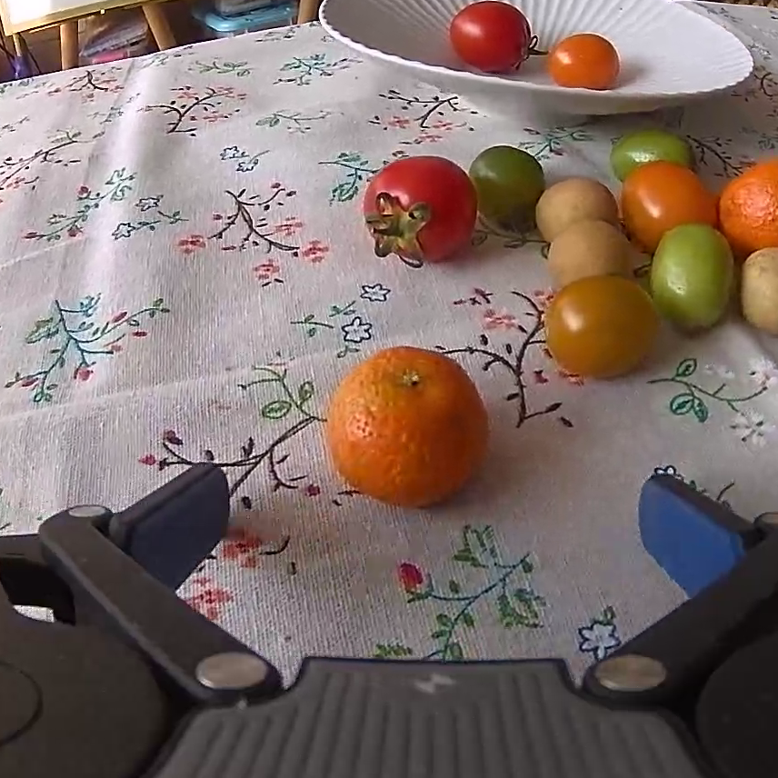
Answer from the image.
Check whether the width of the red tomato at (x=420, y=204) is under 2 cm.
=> no
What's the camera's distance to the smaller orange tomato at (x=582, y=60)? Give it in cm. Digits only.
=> 29.7
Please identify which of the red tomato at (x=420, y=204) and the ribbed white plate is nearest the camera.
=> red tomato
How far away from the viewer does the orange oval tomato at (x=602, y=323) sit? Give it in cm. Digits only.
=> 17.3
